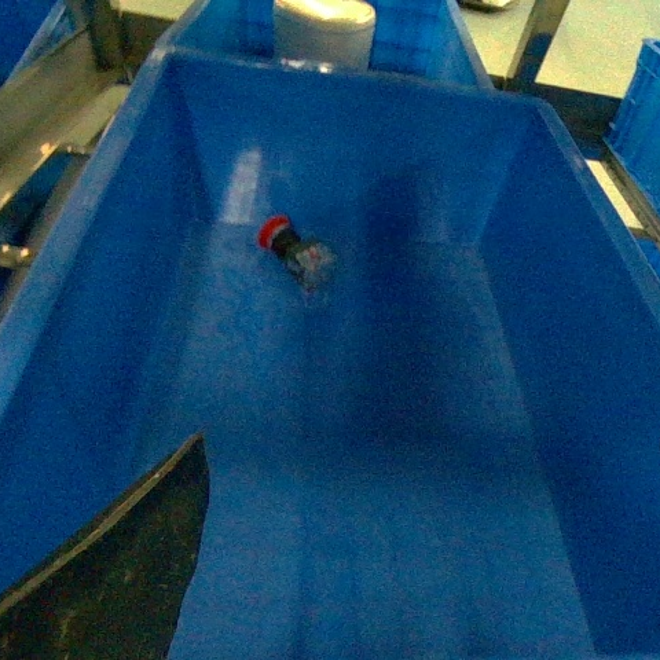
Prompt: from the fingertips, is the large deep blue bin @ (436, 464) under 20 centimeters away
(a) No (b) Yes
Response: a

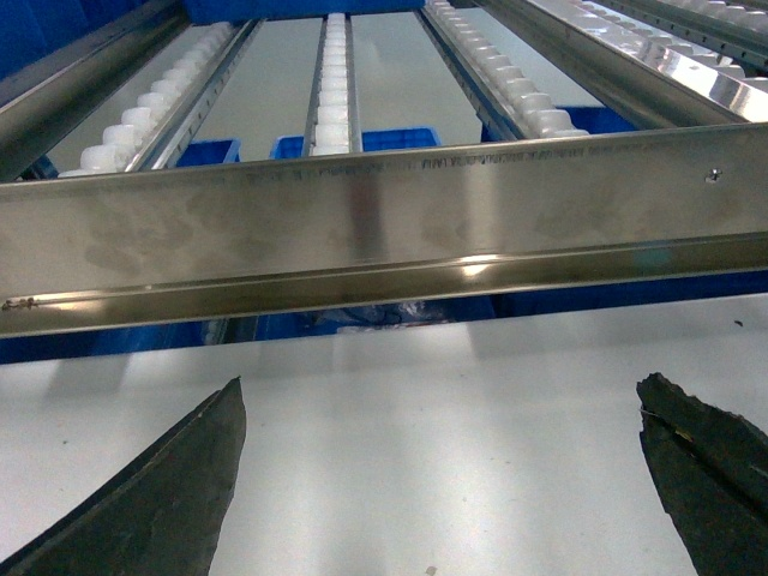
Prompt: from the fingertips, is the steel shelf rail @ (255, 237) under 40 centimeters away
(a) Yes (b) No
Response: a

